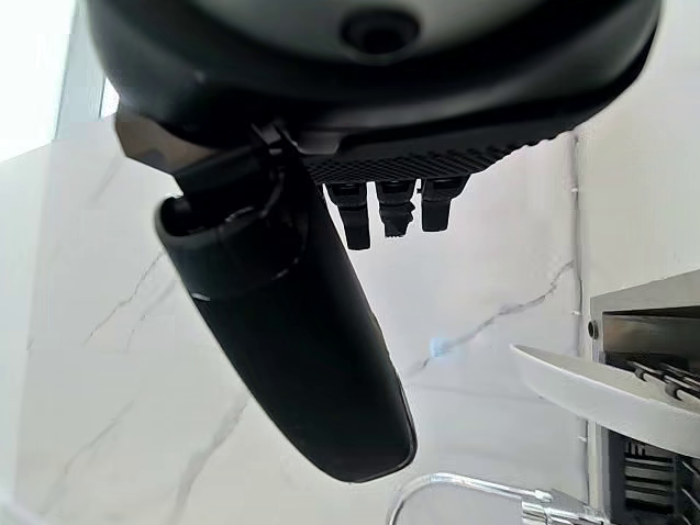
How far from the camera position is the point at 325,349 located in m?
0.07

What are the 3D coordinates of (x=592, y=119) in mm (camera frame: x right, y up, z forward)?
(440, 259, 610)

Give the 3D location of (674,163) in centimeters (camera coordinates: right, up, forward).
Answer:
(38.1, 11.7, 39.1)

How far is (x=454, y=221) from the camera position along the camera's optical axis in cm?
67.2

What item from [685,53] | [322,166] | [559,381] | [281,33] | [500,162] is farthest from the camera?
[500,162]

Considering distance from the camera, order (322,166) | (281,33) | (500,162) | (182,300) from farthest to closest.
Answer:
(182,300), (500,162), (322,166), (281,33)

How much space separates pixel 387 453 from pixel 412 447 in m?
0.01

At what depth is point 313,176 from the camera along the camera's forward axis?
73 mm

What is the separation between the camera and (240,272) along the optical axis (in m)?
0.06

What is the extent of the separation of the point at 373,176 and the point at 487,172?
0.67m

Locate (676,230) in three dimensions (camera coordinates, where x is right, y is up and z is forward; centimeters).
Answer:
(38.7, 3.8, 39.3)

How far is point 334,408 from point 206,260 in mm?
45

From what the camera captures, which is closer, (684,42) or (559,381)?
(559,381)

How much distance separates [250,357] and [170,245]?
27 mm

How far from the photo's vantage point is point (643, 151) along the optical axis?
1.519 feet

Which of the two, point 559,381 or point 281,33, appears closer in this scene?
point 281,33

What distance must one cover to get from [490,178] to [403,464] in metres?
0.67

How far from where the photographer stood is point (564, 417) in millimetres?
533

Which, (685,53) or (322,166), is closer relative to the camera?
(322,166)

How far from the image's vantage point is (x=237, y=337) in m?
0.07

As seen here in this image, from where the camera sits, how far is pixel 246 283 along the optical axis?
0.06m

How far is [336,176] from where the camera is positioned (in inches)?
3.14
